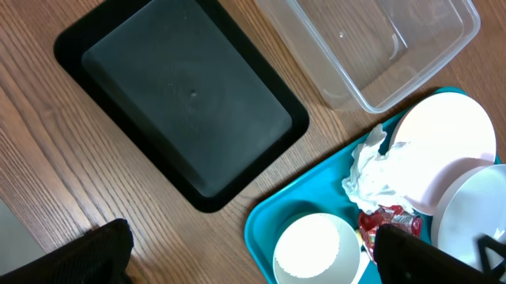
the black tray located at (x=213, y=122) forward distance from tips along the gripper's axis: 25.5 cm
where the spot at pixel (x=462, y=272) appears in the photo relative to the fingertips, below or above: below
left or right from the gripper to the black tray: left
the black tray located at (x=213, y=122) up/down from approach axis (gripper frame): down by 5.7 cm
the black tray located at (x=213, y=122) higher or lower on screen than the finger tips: higher
